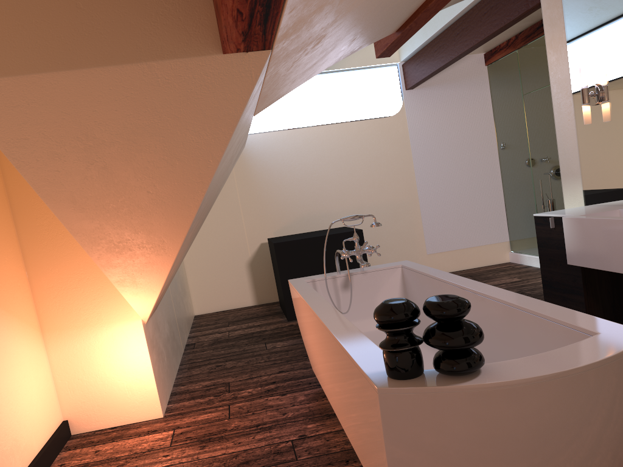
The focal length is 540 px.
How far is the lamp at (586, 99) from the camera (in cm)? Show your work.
Edge pixels: (580, 68), (585, 124)
Actual size ≈ 33.0 cm
Size in pixels = √((585 − 580)² + (124 − 68)²) = 56 px
Depth = focal length × actual size ÷ size in pixels = 540 × 33.0 ÷ 56 = 318.2 cm
